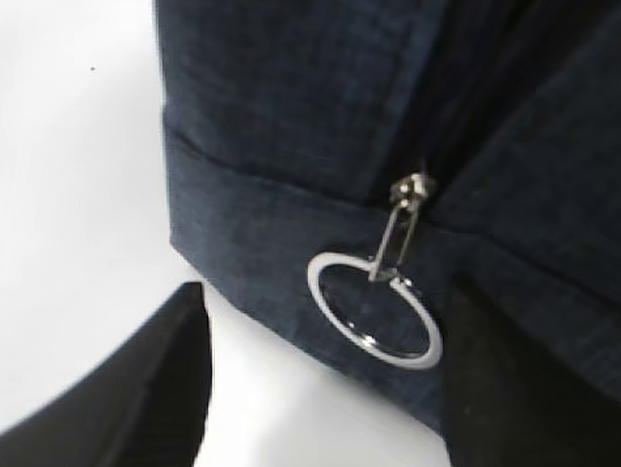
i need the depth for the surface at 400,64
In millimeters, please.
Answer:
75 mm
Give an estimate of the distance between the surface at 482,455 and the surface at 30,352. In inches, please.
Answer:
5.5 in
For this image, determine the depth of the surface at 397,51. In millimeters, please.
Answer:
74 mm
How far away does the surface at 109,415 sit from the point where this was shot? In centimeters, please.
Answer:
7.8 cm
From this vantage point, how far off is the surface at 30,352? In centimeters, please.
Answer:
18.9 cm
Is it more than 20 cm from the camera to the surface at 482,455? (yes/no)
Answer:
no
